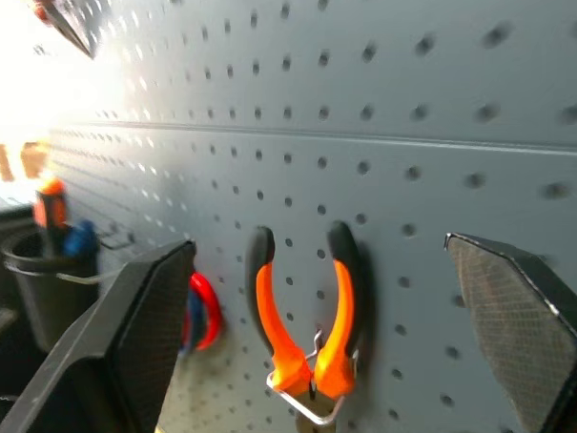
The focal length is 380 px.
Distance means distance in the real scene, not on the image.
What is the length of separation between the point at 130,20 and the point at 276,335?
0.905 feet

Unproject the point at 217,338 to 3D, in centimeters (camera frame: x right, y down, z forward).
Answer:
(-6.0, 10.3, 31.6)

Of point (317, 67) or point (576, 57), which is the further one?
point (317, 67)

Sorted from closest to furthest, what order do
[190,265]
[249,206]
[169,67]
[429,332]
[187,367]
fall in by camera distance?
[190,265], [429,332], [249,206], [169,67], [187,367]

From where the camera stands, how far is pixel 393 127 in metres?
0.159

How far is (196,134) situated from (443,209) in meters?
0.183

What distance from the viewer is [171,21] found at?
0.259 m

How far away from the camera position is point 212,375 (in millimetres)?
339

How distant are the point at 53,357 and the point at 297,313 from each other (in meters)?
0.177

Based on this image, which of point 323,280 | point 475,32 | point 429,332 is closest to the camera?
point 475,32

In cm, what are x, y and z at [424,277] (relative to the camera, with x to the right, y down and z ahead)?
(6.0, 2.6, 16.4)

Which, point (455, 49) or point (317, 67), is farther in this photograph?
point (317, 67)

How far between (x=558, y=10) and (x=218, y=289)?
0.257 meters

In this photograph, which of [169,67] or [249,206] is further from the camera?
[169,67]

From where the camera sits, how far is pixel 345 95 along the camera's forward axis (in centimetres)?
17.3

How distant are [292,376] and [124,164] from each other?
0.937 ft

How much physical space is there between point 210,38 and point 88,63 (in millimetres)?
228

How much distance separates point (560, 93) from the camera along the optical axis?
0.385ft

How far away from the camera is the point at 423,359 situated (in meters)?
0.173

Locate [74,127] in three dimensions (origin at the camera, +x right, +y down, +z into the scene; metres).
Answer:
(-0.275, -0.115, 0.474)

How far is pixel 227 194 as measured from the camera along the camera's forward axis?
0.258 metres

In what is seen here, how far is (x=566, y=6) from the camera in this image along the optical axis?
11.2cm

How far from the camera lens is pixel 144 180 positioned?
0.352 m
